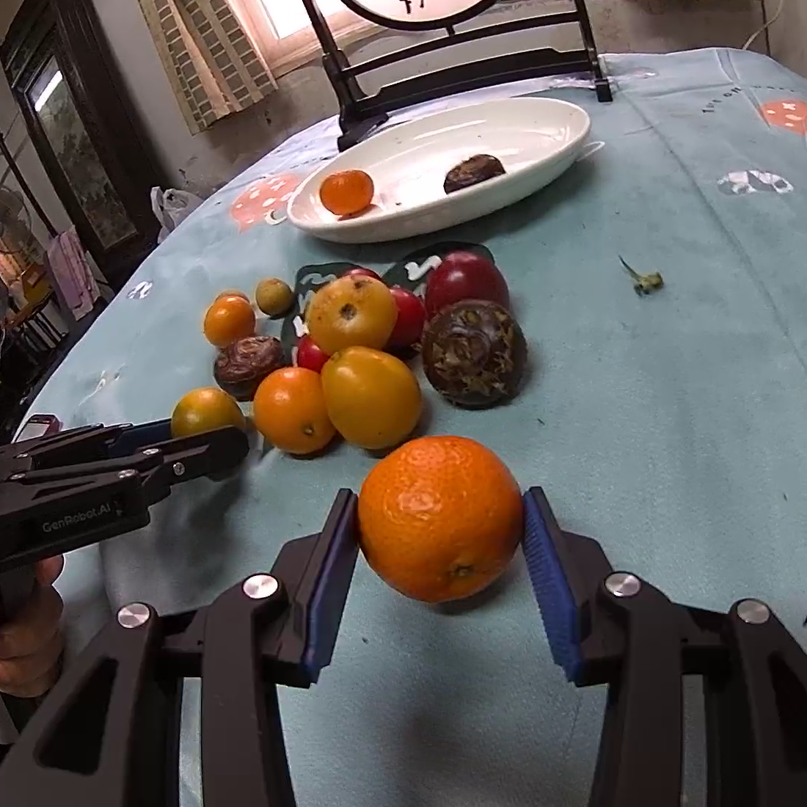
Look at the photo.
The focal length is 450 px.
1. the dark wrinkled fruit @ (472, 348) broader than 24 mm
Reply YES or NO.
YES
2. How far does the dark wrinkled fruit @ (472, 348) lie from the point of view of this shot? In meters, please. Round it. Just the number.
0.17
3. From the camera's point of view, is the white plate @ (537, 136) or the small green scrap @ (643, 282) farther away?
white plate
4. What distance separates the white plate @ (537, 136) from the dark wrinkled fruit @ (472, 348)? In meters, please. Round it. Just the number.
0.28
